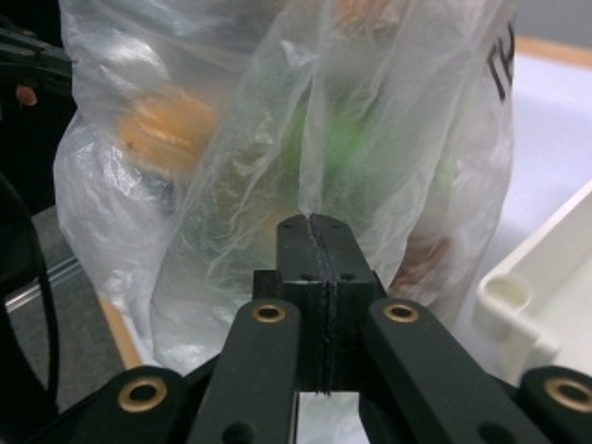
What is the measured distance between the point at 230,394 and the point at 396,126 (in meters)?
0.114

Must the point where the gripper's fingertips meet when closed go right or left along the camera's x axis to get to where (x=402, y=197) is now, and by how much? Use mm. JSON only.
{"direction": "right", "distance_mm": 37}

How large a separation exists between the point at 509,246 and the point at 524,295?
12.8cm

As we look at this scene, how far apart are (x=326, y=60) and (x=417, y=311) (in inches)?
3.49

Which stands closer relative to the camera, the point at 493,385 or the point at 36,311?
the point at 493,385

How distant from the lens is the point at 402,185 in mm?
153

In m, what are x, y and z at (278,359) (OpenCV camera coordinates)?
(-0.003, 0.021, 0.060)

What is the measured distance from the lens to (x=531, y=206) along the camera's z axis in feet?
0.986

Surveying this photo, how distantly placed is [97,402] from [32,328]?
128.9cm

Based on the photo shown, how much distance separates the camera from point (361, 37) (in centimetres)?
12.7

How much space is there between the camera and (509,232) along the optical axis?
0.287 m

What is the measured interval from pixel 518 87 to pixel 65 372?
3.644 feet

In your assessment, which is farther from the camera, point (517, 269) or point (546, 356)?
point (517, 269)

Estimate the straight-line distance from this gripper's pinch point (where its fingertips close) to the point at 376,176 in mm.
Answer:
50

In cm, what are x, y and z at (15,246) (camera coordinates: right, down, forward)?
(-25.2, 2.2, 34.6)

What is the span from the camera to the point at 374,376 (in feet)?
0.235

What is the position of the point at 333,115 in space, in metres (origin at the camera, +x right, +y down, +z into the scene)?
(0.013, -0.036, 0.137)

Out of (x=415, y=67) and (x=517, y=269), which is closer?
(x=415, y=67)

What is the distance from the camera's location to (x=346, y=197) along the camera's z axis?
0.488 feet

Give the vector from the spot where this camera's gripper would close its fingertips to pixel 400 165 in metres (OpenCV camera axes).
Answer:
(0.035, -0.027, 0.036)

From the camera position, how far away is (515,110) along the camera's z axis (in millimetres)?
392

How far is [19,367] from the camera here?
0.391 metres

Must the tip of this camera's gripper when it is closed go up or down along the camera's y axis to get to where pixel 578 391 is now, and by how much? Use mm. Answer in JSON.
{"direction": "down", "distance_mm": 18}

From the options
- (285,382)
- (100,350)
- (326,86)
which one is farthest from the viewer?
(100,350)

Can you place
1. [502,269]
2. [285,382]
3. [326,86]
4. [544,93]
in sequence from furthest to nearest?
[544,93]
[502,269]
[326,86]
[285,382]

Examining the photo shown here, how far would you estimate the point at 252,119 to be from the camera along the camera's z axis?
13.5cm

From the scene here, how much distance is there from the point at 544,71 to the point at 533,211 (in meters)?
0.225
